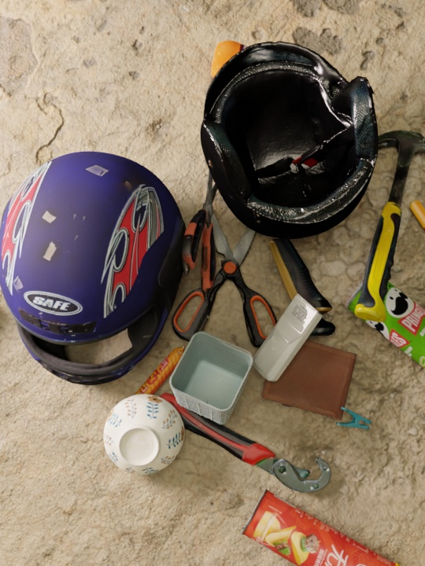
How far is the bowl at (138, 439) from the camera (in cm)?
100.3
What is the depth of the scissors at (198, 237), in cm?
103.0
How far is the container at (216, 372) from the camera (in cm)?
100.0
